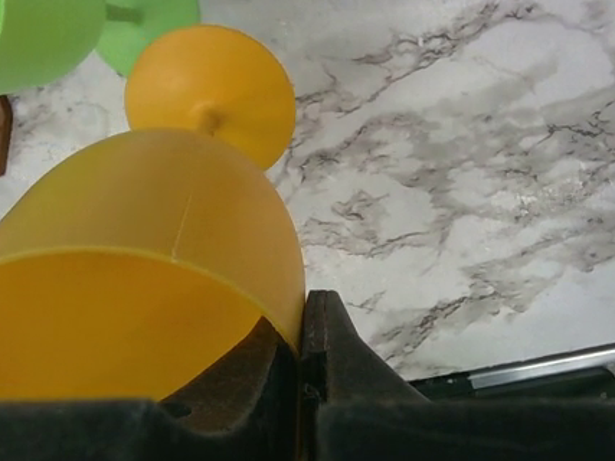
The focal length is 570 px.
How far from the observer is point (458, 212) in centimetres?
33.7

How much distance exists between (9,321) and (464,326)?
280 millimetres

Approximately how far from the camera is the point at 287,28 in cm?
32.9

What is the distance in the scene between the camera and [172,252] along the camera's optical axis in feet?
0.326

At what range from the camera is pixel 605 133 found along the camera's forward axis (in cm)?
30.7

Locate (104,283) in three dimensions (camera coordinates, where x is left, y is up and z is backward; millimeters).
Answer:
(57, -15, -161)

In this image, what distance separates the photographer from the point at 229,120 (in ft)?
0.814

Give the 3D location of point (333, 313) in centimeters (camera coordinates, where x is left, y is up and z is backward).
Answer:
(-0.6, -1.8, -12.2)

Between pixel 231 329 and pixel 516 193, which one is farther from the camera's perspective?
pixel 516 193

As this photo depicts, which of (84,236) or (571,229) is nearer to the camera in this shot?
(84,236)

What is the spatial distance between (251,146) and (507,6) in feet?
0.536

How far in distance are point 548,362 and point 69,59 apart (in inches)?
12.38

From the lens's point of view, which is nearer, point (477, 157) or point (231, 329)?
point (231, 329)

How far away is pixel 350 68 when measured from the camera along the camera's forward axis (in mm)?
328

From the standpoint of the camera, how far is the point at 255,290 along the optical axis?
106 mm

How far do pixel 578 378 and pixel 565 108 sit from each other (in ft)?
0.547

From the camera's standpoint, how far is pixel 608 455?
1.25 inches
